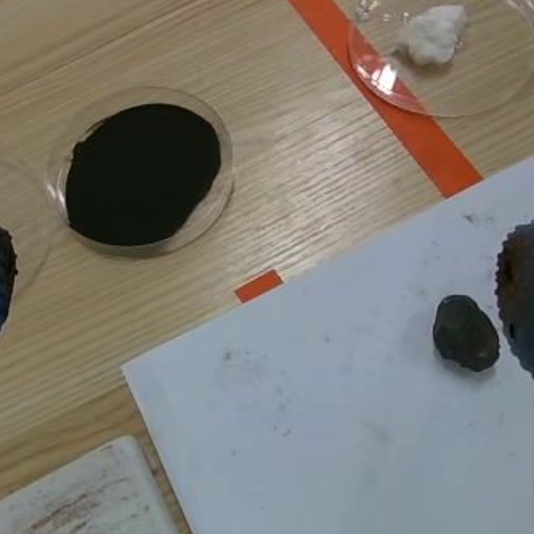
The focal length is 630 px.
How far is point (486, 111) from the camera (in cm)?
29.2
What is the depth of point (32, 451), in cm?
24.9
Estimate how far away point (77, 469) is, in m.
0.230
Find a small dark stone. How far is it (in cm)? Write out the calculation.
Pixel: (465, 339)
Edge pixels: (435, 318), (499, 346)
Size in the image = sqrt((499 - 435)**2 + (346 - 318)**2) = 70 px
Actual size ~ 2.5 cm
Depth = focal length * actual size / size in the image = 630 * 2.5 / 70 = 22.5 cm
